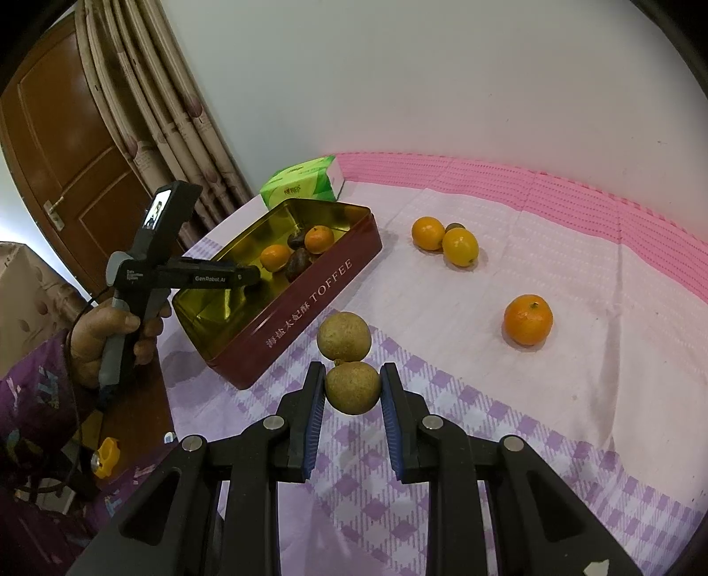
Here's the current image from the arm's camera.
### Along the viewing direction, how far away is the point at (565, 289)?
19.7 centimetres

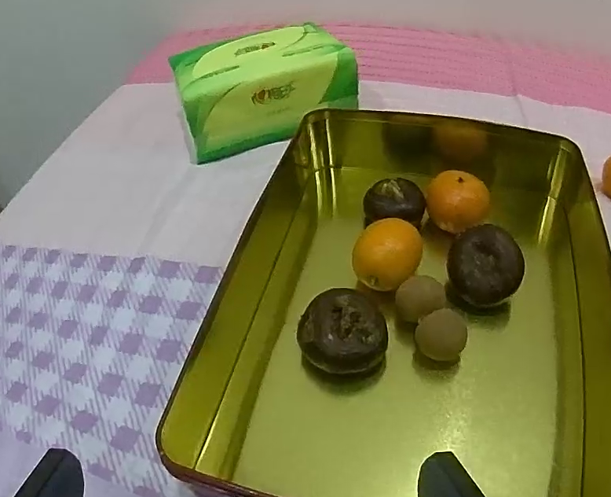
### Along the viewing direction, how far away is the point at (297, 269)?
27.8 centimetres

